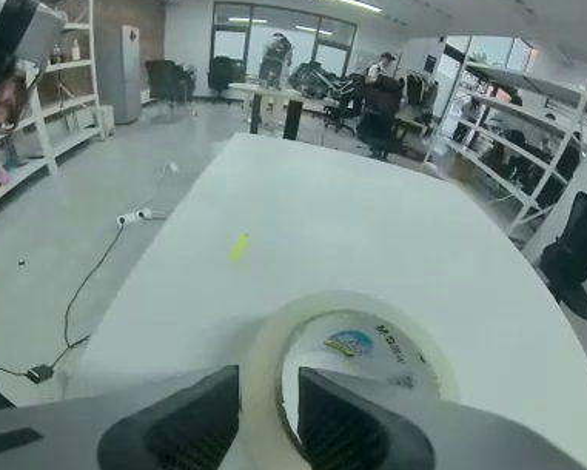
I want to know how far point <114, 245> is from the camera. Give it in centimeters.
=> around 118.5 cm
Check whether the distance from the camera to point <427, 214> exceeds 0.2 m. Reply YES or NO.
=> YES
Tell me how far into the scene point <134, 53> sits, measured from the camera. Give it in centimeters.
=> around 241.0 cm
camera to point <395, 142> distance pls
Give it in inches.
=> around 99.9 in
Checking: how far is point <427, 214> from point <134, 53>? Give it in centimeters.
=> around 406.4 cm
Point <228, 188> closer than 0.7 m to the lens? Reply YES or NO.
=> YES
